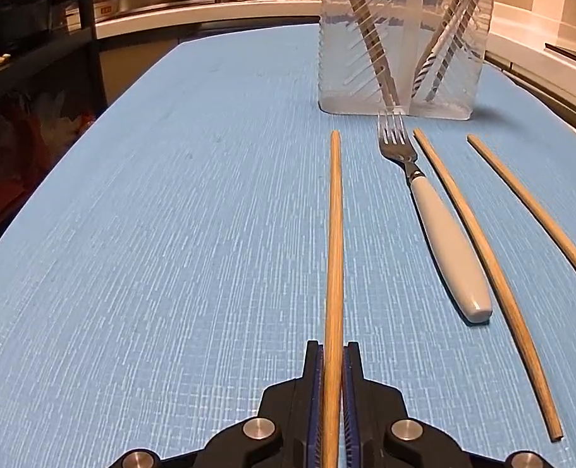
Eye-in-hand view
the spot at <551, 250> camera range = 0.17 metres
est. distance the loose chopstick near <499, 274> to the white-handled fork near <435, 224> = 0.04 metres
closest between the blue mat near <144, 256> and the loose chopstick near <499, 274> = the loose chopstick
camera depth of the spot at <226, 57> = 0.51 metres
